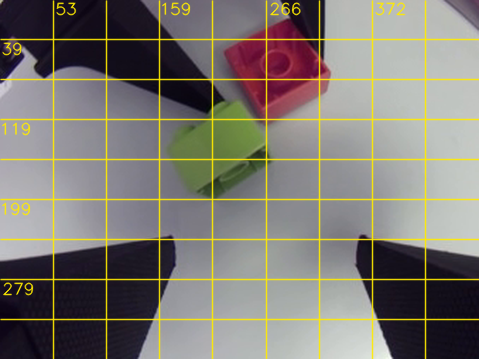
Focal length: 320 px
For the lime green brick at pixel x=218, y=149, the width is 1.2 inches.
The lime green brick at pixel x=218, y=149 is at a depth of 4.2 inches.
